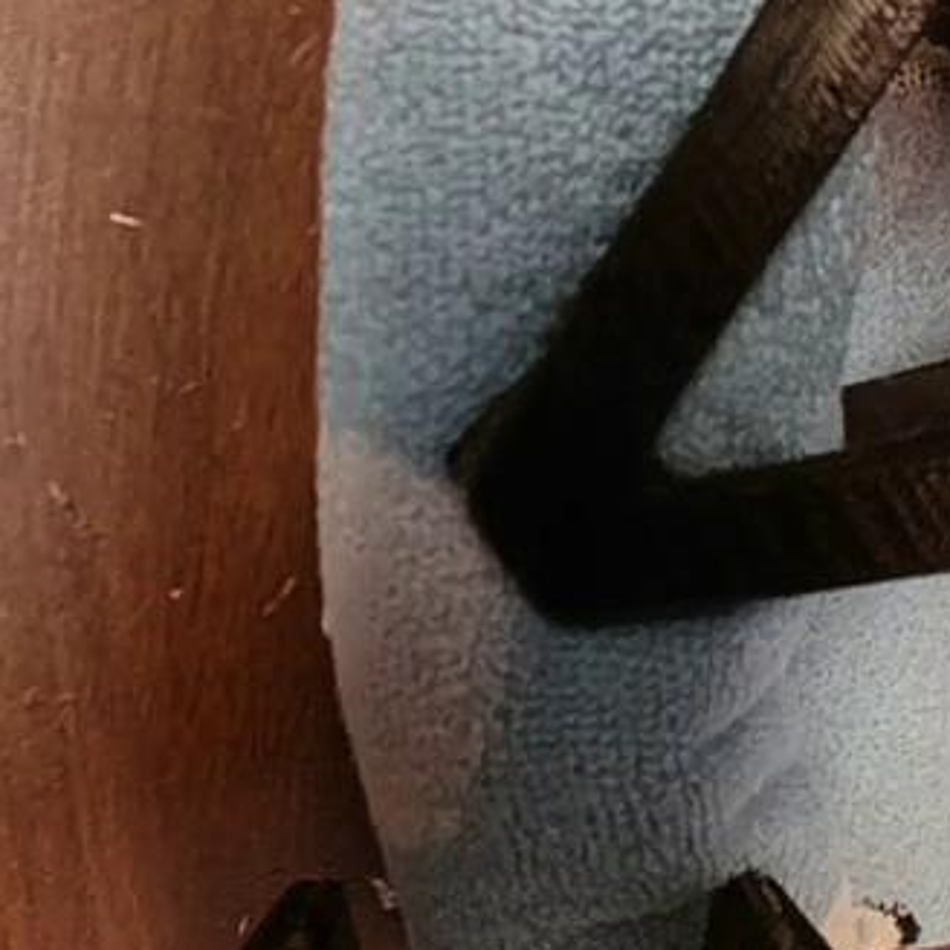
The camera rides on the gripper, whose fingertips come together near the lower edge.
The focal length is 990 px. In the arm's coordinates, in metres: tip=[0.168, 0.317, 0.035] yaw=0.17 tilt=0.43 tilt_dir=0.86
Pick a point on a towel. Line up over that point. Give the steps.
Towel: at (583, 754)
Where the gripper would land: (534, 928)
Gap right in the image ≈ 0.002 m
Gap up in the image ≈ 0.025 m
Image right, in the arm's axes = (cos(yaw), sin(yaw)) = (cos(0.17), sin(0.17)) = (0.986, 0.169)
Image up, in the arm's axes = (-sin(yaw), cos(yaw)) = (-0.169, 0.986)
Move = gap right · image right + gap up · image up = 0.002 · (0.986, 0.169) + 0.025 · (-0.169, 0.986) = (-0.002, 0.025) m
Target = tip + move = (0.168, 0.317) + (-0.002, 0.025) = (0.166, 0.342) m
Length of the move = √((-0.002)² + 0.025²) = 0.025 m
Lined up before moving (within 0.02 m)? 0.025 ≥ 0.02, so no
